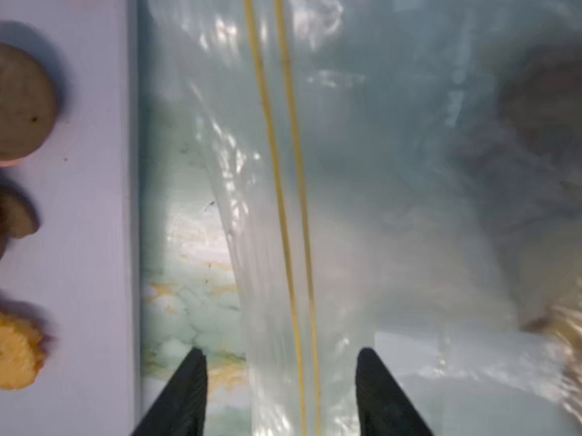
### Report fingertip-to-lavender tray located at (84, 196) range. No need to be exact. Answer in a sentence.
The gap between the jaw tips and the lavender tray located at (84, 196) is about 9 cm.

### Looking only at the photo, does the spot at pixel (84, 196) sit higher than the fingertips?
Yes.

